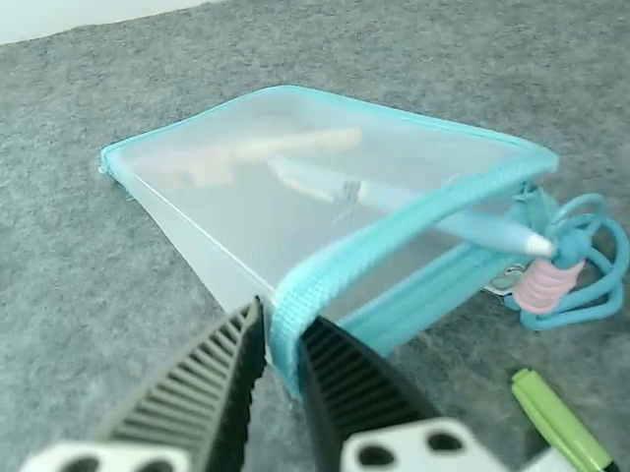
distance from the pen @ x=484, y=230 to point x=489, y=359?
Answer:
Approx. 69 millimeters.
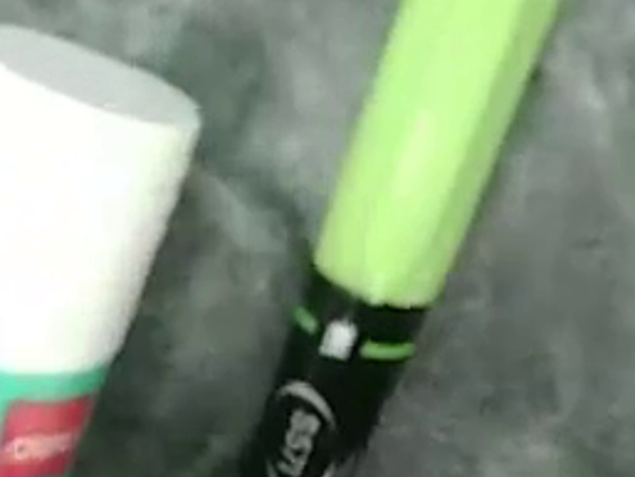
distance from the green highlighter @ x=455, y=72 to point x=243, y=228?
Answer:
Approx. 27 millimeters.
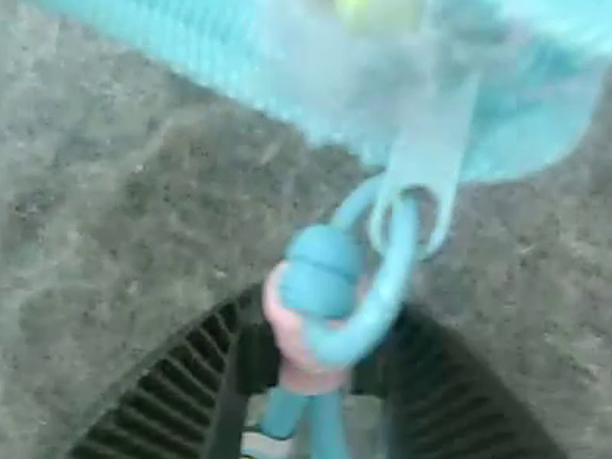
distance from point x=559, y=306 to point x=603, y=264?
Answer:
Approx. 15 millimeters.
